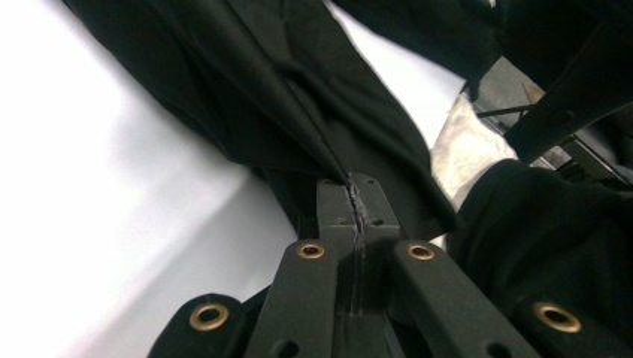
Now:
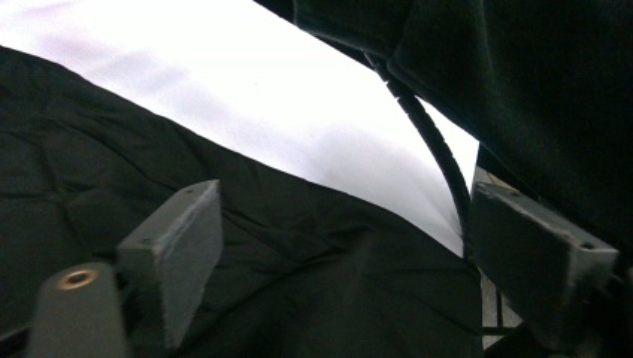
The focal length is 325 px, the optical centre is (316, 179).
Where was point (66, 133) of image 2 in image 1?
out of view
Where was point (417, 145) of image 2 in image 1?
out of view
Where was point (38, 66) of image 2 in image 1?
out of view
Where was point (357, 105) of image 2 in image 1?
out of view
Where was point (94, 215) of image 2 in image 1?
out of view
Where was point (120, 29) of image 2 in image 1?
out of view
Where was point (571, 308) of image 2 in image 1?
on the gripper
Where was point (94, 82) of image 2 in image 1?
out of view
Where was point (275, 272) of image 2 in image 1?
out of view
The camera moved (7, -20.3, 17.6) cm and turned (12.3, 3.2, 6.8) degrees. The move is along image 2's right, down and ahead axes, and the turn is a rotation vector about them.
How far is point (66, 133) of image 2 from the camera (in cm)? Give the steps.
In image 1: out of view, so can't triangulate
Depth by eye ≈ 16.8 cm
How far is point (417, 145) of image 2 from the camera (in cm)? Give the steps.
In image 1: out of view, so can't triangulate
Depth by eye ≈ 28.4 cm
